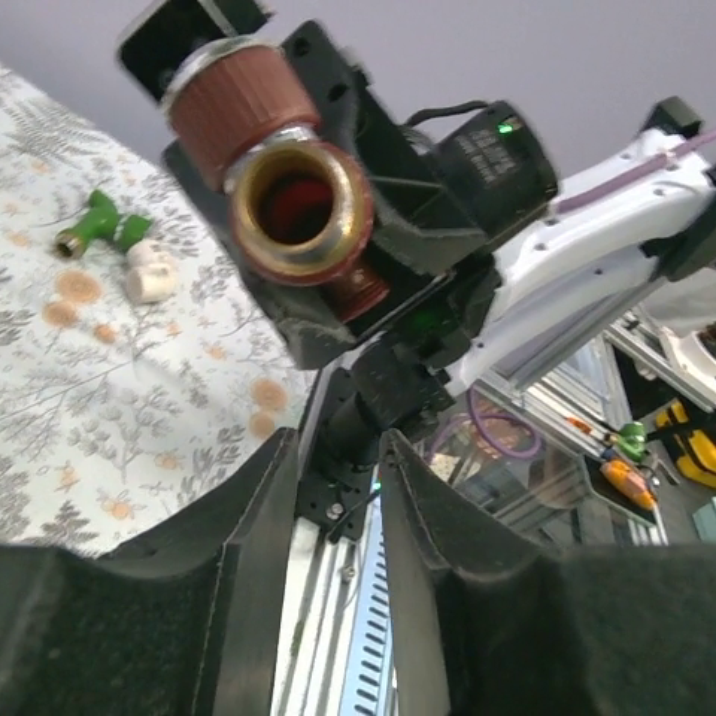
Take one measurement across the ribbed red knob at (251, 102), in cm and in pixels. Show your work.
Actual size ≈ 3.6 cm
Edges: (184, 148), (295, 73)
Size in pixels = √((295 - 184)² + (148 - 73)²) = 134 px
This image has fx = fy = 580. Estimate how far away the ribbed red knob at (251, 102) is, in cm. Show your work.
Distance from the camera = focal length × actual size / size in pixels = 580 × 3.6 / 134 = 15.6 cm
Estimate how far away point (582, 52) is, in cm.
61.1
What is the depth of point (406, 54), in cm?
63.8
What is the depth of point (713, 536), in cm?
288.2
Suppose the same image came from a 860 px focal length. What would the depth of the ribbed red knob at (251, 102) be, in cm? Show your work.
Distance from the camera = focal length × actual size / size in pixels = 860 × 3.6 / 134 = 23.1 cm
